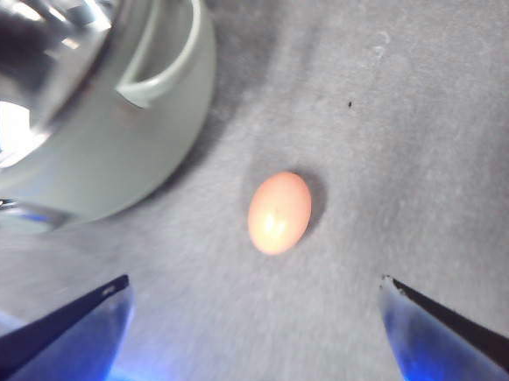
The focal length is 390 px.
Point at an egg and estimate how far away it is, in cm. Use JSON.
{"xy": [279, 212], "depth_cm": 26.7}
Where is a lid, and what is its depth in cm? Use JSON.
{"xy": [34, 48], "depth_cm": 33.7}
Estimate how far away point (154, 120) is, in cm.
25.1
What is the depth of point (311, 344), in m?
0.284
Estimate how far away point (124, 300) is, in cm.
10.7
